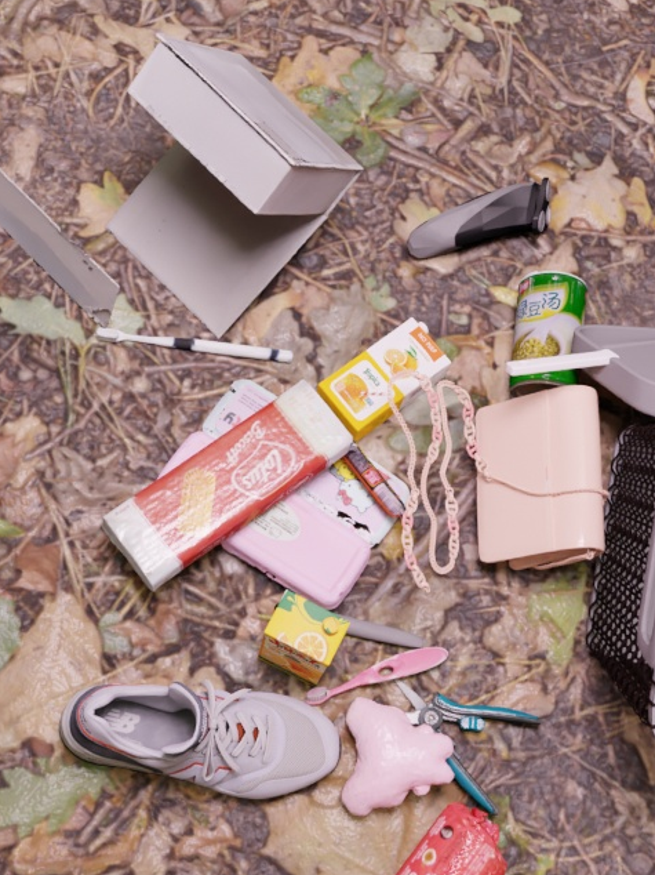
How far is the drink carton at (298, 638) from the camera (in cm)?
106.8
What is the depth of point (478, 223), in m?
1.23
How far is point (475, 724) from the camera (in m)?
1.10
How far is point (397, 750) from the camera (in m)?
1.05
